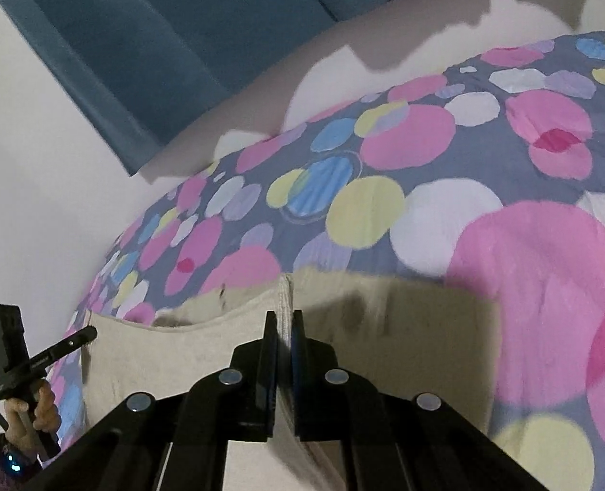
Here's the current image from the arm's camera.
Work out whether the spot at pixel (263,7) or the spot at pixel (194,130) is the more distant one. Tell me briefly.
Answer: Looks like the spot at pixel (194,130).
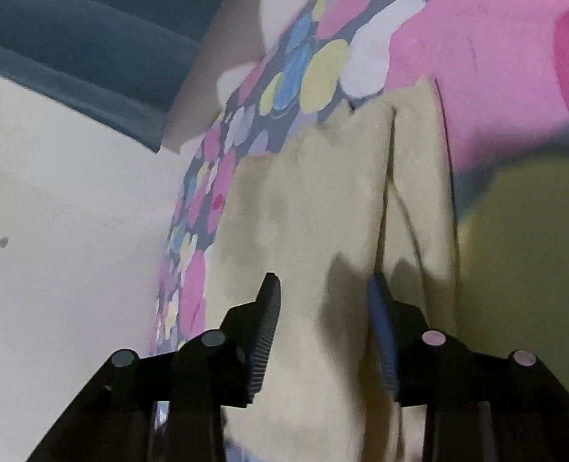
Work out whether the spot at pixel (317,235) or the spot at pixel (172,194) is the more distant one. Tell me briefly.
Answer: Looks like the spot at pixel (172,194).
